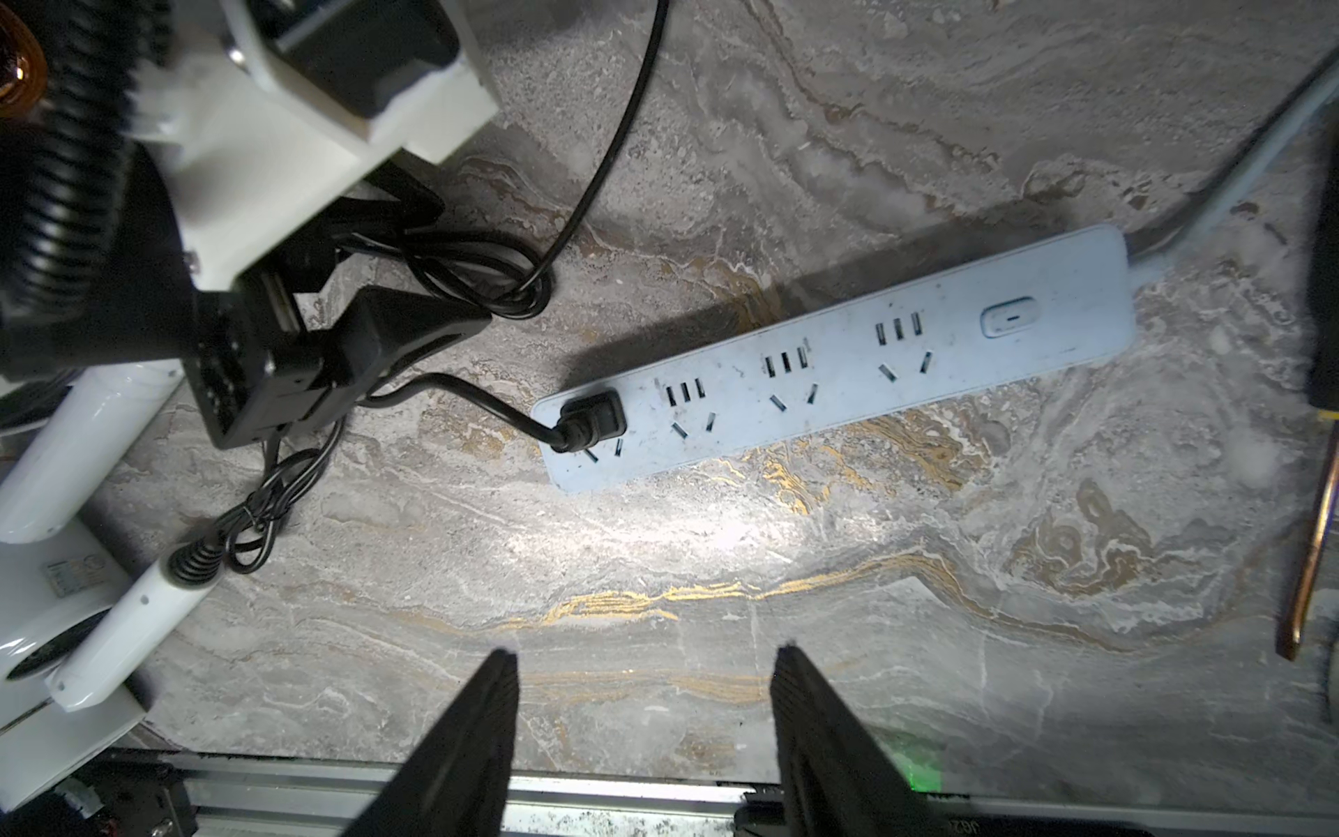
Q1. Suppose the picture is shown in a mirror. Does the power strip then appear on the right?
A1. no

Q2. To crop away whatever lies beyond the power strip, on the side opposite the black plug, which edge of the image would you trim, right or left?
A2. right

